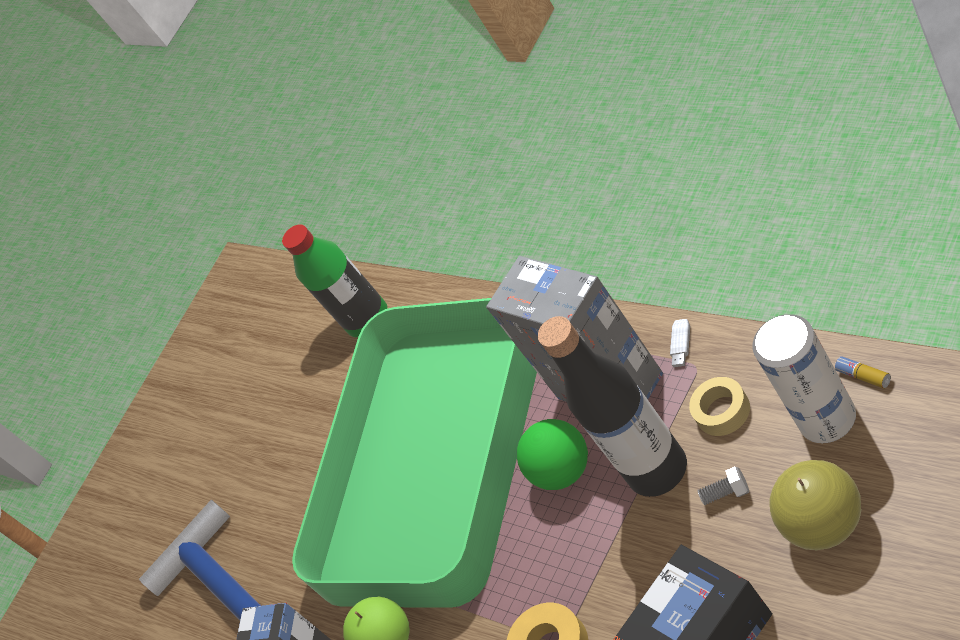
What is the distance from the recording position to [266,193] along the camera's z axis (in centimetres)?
328.9

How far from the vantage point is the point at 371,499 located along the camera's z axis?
1654mm

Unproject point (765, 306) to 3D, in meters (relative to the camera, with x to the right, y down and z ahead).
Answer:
(0.445, -0.021, 2.562)

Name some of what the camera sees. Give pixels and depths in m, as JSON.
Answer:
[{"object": "box", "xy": [584, 308], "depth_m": 1.462}]

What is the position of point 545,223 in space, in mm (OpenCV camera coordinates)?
(115, -169, 2885)

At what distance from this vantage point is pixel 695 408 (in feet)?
4.979

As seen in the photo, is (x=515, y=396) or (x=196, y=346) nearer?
(x=515, y=396)

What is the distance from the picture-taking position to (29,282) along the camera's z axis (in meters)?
3.482

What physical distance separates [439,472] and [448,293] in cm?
23.0

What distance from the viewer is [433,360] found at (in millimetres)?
1725

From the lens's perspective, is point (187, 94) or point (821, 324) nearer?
point (821, 324)

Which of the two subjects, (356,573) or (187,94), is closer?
(356,573)

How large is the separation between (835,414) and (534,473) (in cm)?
28.1

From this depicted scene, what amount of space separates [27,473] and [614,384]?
6.360 feet

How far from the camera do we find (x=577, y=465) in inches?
59.84

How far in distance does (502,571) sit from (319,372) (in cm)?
37.3

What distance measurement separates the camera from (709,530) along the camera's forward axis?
4.787ft

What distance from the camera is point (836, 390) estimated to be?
4.631ft
